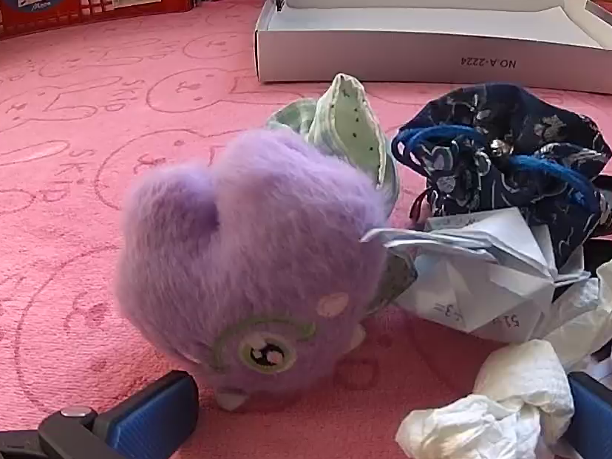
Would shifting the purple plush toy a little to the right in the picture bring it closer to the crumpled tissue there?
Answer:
Yes.
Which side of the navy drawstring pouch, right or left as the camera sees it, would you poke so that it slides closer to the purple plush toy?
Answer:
Right.
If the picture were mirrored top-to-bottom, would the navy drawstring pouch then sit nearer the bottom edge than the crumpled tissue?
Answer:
Yes.
